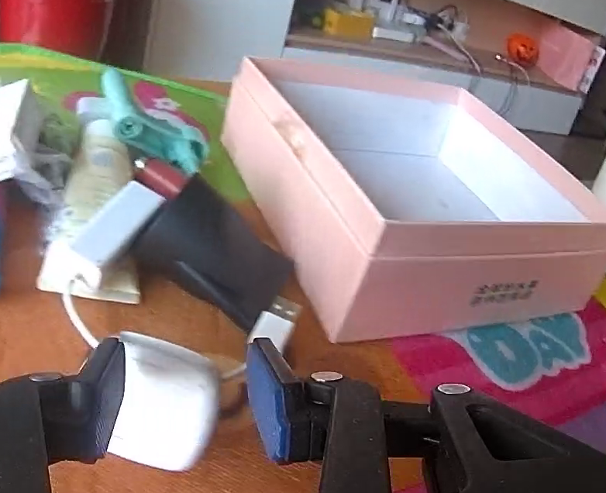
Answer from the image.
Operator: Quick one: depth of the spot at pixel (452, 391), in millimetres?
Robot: 102 mm, roughly.
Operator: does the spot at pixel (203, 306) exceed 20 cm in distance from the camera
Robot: Yes
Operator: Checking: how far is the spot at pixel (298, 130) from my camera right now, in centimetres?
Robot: Maybe 31 cm.
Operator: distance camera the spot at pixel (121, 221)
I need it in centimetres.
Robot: I'd say 26 cm.
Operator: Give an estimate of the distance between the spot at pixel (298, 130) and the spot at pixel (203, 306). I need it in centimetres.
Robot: Roughly 11 cm.
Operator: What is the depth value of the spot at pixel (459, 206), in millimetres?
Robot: About 435 mm from the camera.
